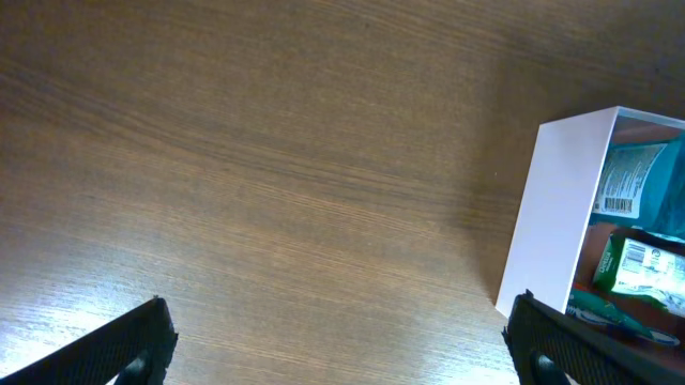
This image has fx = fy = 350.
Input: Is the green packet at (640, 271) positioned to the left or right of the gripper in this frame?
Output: Right.
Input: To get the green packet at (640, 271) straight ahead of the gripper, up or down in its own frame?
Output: Down.
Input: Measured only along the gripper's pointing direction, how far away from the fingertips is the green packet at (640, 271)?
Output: About 18.6 cm.
